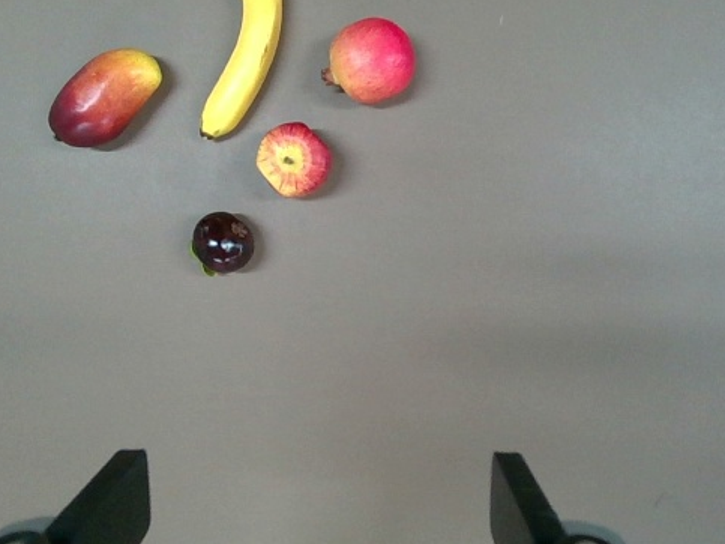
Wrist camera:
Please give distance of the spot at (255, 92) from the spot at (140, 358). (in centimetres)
31.0 cm
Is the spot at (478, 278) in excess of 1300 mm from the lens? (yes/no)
No
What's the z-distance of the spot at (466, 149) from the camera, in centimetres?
58.5 cm
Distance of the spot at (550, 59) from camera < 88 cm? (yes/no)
Yes
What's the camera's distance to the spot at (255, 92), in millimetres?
566 mm
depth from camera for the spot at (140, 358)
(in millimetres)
631 mm
